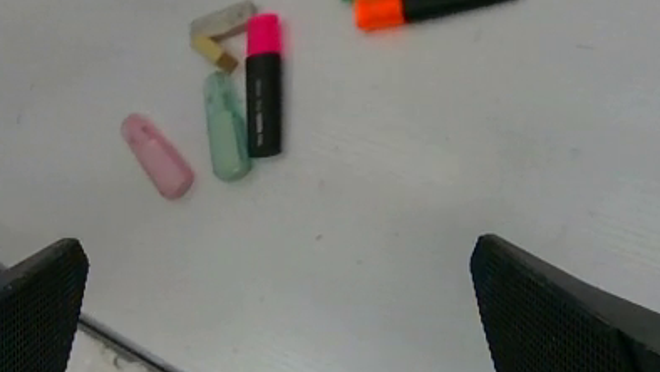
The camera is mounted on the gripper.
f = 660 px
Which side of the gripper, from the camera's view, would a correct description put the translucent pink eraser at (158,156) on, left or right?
Left.

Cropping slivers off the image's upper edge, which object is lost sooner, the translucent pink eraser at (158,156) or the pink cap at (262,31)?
The pink cap.

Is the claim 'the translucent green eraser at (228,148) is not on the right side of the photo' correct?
Yes.

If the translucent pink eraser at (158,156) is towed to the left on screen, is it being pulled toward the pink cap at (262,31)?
No.

